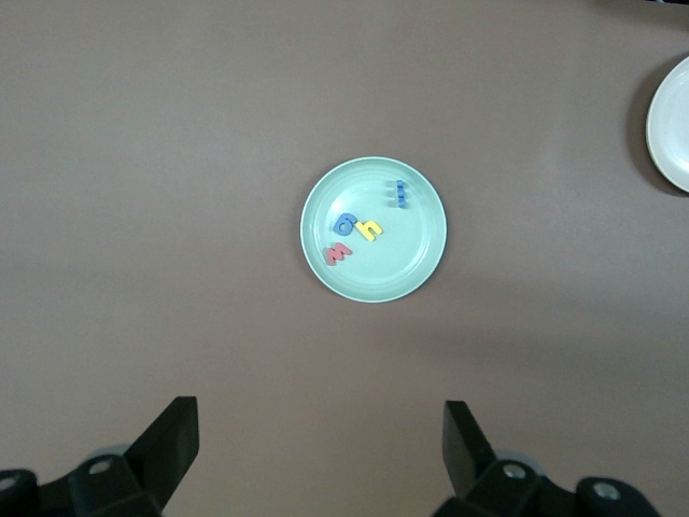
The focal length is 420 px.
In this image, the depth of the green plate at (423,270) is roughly 22.9 in.
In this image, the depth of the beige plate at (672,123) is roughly 22.3 in.
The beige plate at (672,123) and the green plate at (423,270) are 15.5 in apart.
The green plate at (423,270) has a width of 7.9 in.
